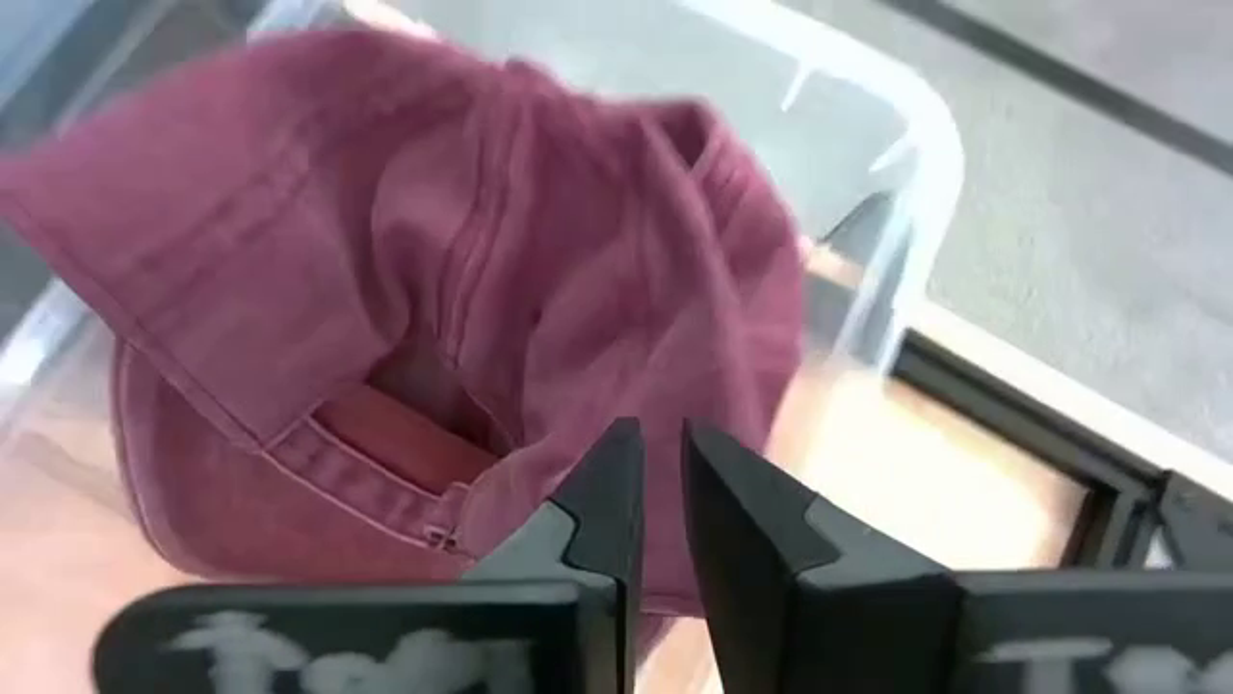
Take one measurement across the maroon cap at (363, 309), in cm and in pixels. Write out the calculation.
Actual span: about 15.6 cm
Opposite edges: (72, 285), (795, 345)
Apparent span = sqrt((795 - 72)^2 + (345 - 285)^2) = 725 px
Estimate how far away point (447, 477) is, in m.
0.184
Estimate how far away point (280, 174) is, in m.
0.154
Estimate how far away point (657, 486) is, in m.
0.122
